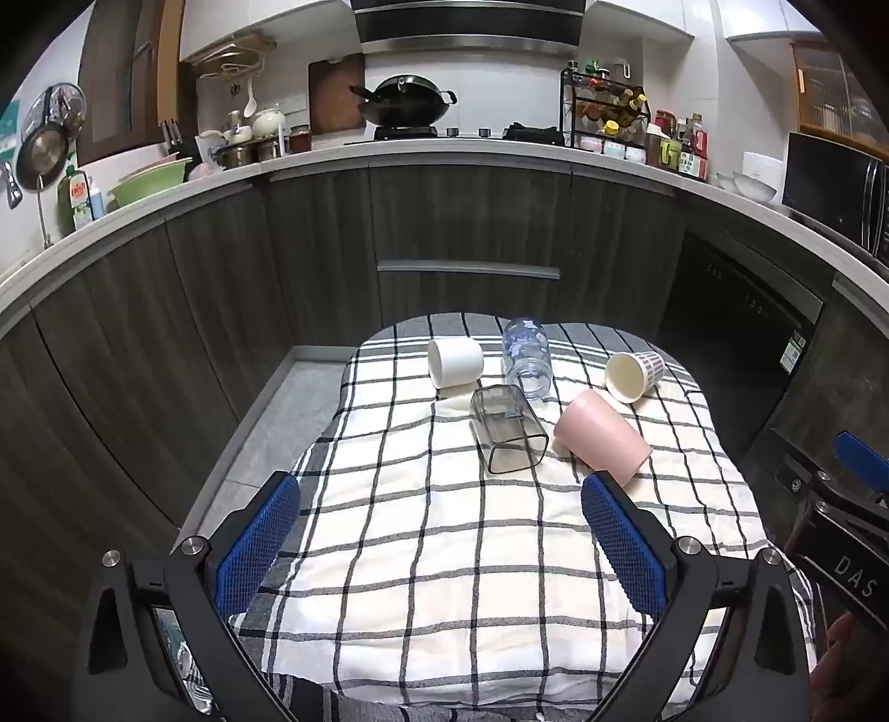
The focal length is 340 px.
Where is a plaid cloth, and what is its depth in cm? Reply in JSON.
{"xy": [424, 577], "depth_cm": 27.3}
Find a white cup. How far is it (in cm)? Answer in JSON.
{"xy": [455, 357], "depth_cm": 45.0}
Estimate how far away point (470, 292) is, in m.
1.10
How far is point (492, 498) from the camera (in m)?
0.34
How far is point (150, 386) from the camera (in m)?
0.57
